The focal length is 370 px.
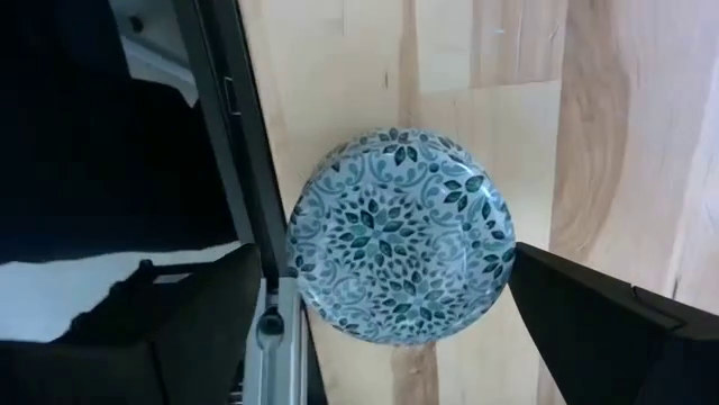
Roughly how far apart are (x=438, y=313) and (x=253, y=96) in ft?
0.308

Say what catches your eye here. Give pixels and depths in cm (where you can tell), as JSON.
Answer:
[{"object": "black frame rail", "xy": [243, 134]}, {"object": "blue-patterned puck", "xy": [401, 234], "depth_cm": 10.2}]

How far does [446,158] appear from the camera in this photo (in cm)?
9.4

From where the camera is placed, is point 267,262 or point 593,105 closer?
point 593,105

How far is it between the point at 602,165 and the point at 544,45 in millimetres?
48

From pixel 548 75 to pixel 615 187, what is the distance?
50 mm

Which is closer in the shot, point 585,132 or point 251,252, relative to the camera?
point 251,252

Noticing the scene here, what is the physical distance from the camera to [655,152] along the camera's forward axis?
12.5cm

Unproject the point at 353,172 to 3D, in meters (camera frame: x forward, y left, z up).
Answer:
(0.097, 0.001, 0.008)

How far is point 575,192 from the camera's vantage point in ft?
0.437

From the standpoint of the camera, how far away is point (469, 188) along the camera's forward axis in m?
0.096

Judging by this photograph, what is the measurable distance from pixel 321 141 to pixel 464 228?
60mm

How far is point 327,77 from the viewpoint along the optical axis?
122mm

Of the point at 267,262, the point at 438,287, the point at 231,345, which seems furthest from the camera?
the point at 267,262

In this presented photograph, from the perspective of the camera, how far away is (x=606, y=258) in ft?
0.473

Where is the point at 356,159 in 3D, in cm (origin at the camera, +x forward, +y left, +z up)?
(9.6, 0.0, 1.1)

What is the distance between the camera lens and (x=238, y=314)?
8.9 centimetres

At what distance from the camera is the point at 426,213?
0.099 meters
